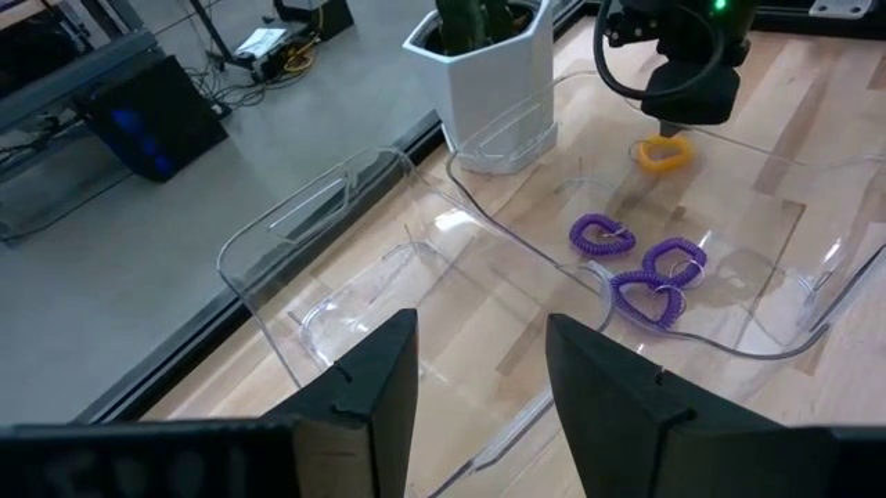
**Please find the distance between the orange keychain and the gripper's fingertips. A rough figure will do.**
42 cm

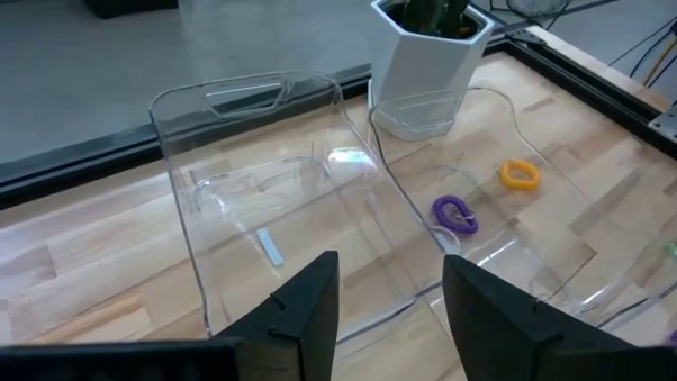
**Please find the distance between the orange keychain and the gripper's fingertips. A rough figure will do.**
39 cm

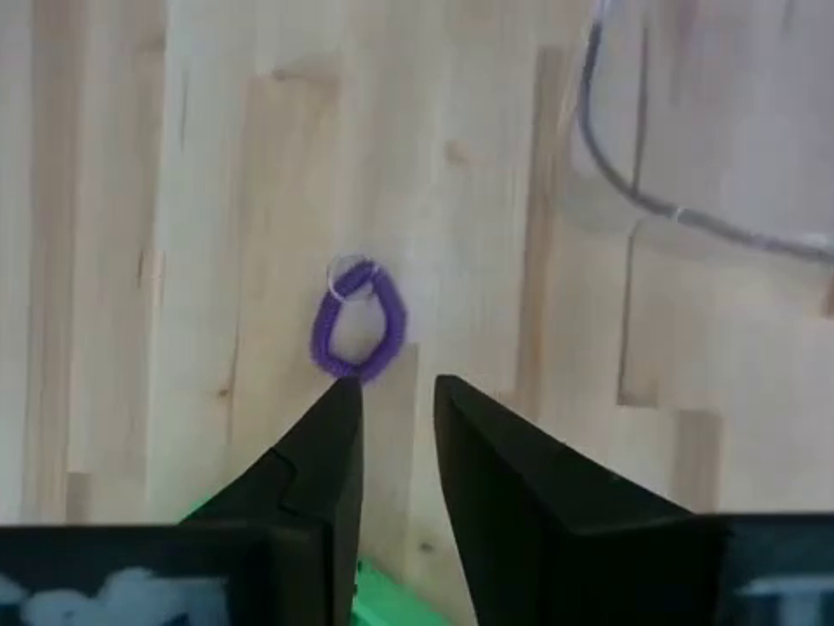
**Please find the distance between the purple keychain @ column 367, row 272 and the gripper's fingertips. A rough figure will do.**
16 cm

